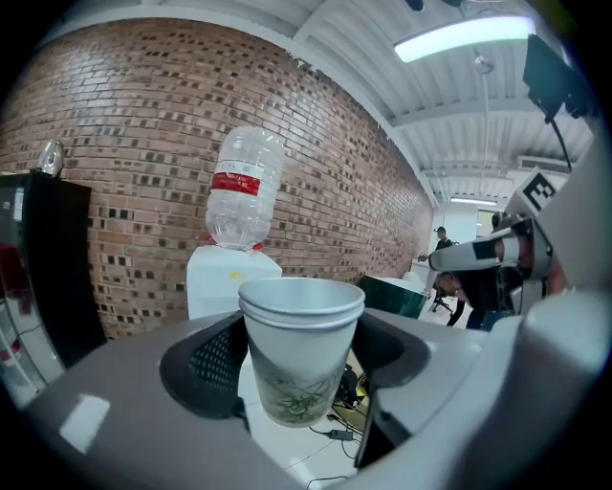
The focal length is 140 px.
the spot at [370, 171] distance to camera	134.9 cm
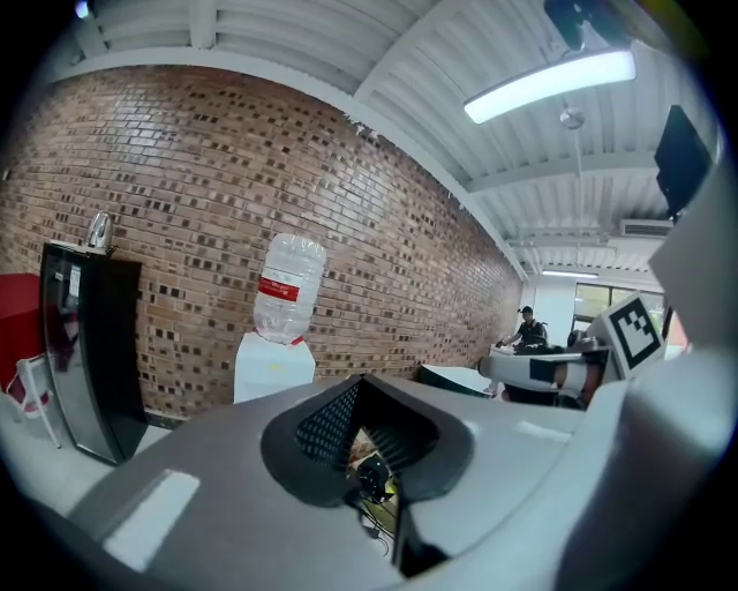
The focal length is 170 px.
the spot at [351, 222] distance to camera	110.1 cm
